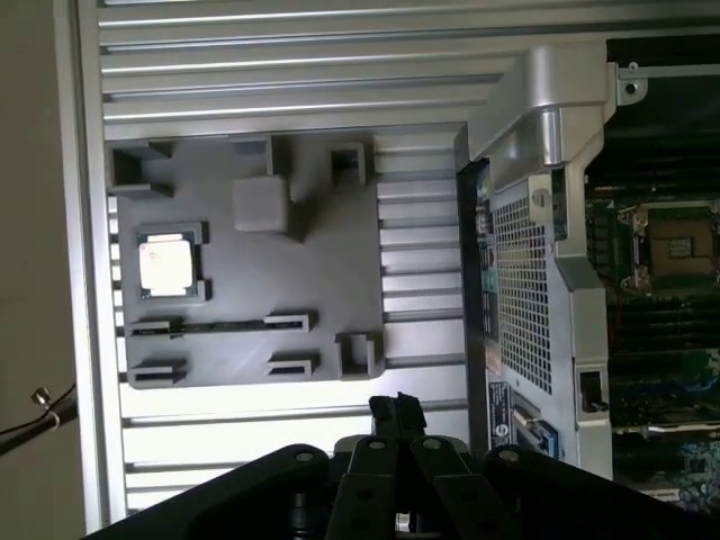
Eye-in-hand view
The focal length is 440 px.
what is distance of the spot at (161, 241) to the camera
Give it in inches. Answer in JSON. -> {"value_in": 14.0}
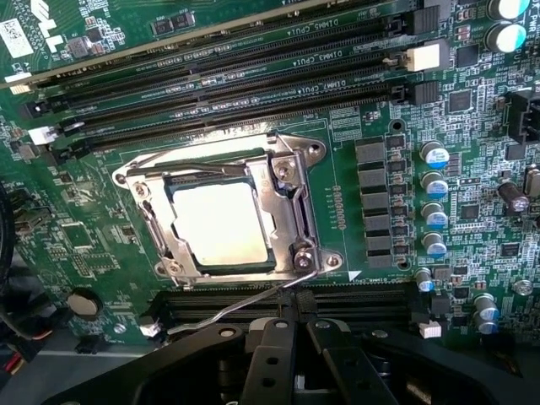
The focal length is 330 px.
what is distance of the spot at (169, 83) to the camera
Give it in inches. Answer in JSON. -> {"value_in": 5.2}
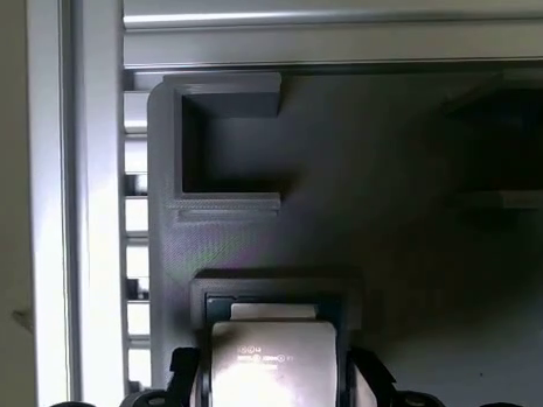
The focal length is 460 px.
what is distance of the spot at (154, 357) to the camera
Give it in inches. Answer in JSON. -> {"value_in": 6.6}
